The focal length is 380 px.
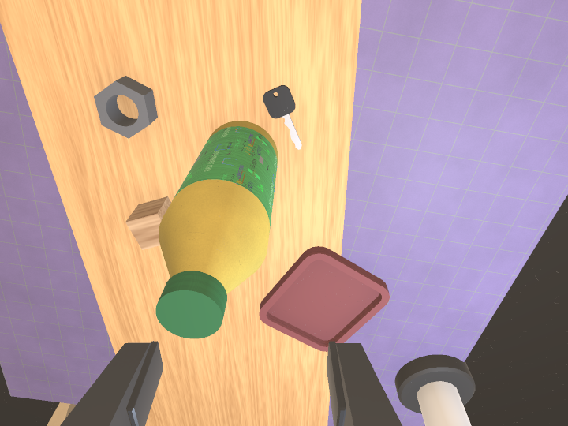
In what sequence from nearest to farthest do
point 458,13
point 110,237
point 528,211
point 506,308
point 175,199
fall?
point 175,199 < point 458,13 < point 528,211 < point 110,237 < point 506,308

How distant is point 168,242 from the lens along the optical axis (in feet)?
0.654

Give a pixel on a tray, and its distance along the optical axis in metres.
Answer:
(323,299), 0.409 metres

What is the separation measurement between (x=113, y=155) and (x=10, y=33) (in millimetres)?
112

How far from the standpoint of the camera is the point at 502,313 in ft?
4.897

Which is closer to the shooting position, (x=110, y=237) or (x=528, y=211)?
(x=528, y=211)

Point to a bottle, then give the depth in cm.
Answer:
[217, 228], 19.4 cm

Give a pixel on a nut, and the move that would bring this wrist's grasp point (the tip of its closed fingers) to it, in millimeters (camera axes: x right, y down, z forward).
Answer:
[115,115], offset (-123, -119, 193)

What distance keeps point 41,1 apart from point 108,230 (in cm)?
19.7

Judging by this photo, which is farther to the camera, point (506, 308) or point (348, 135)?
point (506, 308)

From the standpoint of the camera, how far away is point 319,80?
0.298 metres

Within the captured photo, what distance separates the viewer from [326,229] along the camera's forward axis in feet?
1.208

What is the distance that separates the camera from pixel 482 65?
29.0 centimetres

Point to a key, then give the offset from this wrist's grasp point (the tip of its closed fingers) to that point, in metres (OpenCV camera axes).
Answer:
[282,109], offset (0.011, -0.125, 0.194)

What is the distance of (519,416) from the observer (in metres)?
1.823

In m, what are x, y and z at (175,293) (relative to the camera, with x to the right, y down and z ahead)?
(-0.047, 0.035, 0.165)

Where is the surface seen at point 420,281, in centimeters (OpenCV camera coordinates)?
(14.1, 7.1, 39.7)

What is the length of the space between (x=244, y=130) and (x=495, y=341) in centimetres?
166.3

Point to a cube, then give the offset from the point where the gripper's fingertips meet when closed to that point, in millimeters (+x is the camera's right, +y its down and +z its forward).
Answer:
[147, 222], offset (-106, -34, 220)

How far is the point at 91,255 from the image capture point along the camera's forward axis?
0.393m

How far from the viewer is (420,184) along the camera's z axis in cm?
34.1

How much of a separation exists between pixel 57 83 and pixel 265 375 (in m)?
0.386
